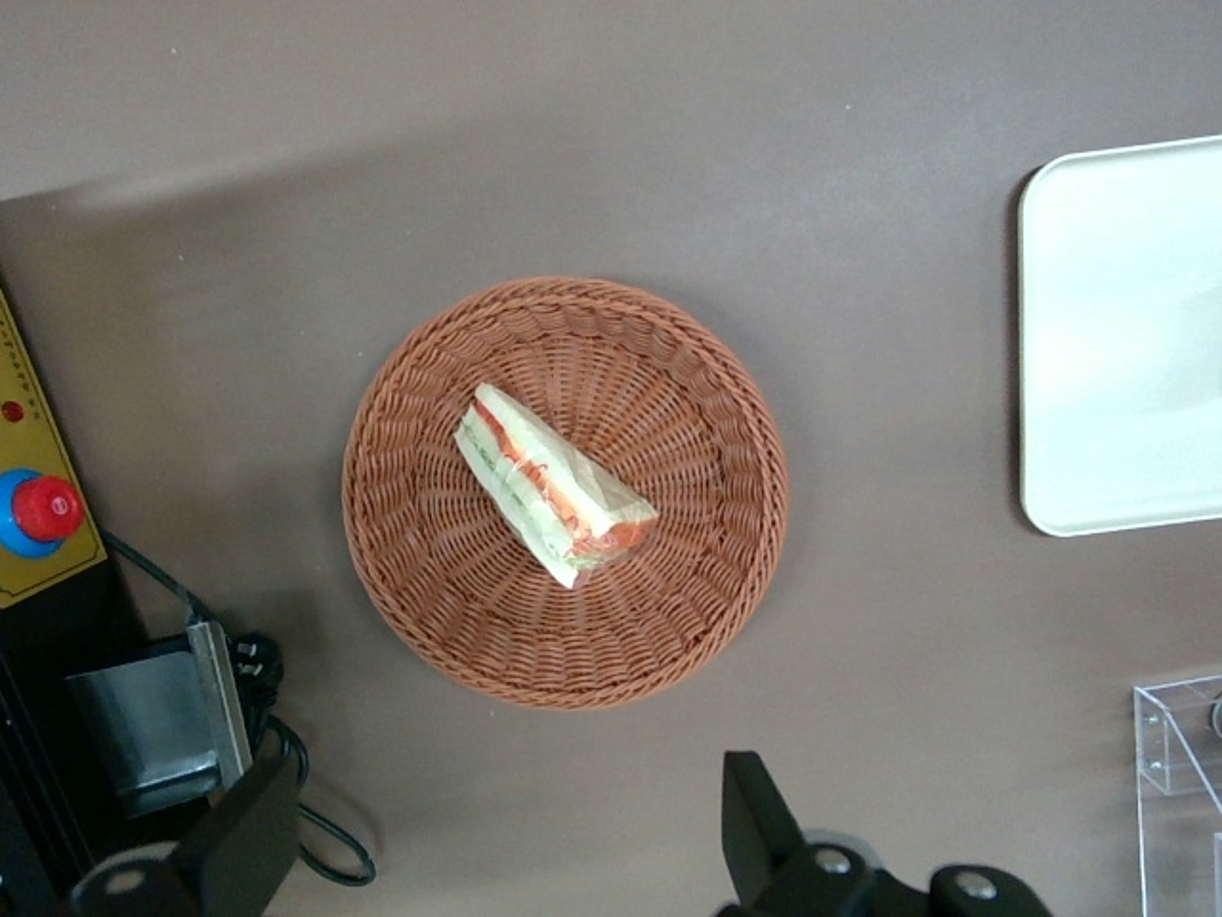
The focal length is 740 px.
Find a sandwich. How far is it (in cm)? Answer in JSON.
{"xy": [550, 488], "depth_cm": 43.4}
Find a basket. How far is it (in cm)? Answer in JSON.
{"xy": [401, 574], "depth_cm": 51.6}
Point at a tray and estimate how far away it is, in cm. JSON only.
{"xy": [1127, 344], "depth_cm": 51.9}
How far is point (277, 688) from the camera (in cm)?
57.3
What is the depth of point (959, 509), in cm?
54.7
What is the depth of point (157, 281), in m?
0.51
